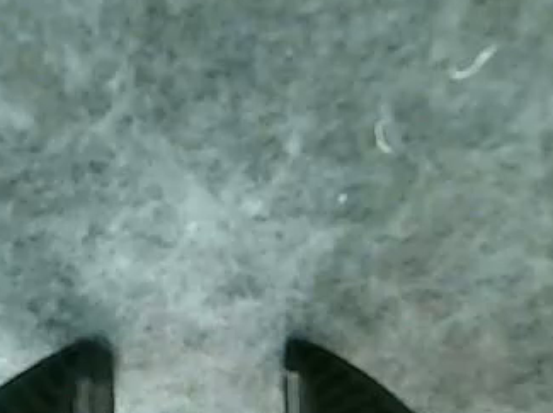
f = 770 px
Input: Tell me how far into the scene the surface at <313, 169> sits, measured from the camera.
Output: Approximately 12.0cm.
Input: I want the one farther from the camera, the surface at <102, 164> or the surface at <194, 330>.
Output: It's the surface at <194, 330>.
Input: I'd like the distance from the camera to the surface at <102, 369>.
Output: The surface at <102, 369> sits about 12.8cm away.
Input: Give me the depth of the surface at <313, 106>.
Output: The surface at <313, 106> sits about 11.4cm away.
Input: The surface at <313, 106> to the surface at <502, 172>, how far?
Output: ~3.2cm
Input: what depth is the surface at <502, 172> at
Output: It's 12.5cm away.
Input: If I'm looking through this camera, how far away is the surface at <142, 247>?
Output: Depth: 12.4cm.
